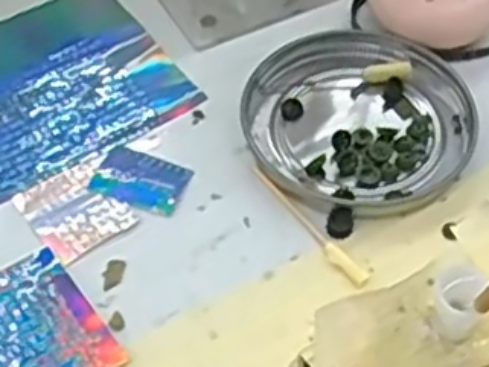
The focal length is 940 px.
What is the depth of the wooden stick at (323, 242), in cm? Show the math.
Edges: (252, 169), (369, 278)
Physical size ≈ 5.1 cm
Apparent size = sqrt((369 - 252)^2 + (278 - 169)^2) = 160 px
Distance from the camera = focal length * physical size / apparent size = 940 * 5.1 / 160 = 30.0 cm
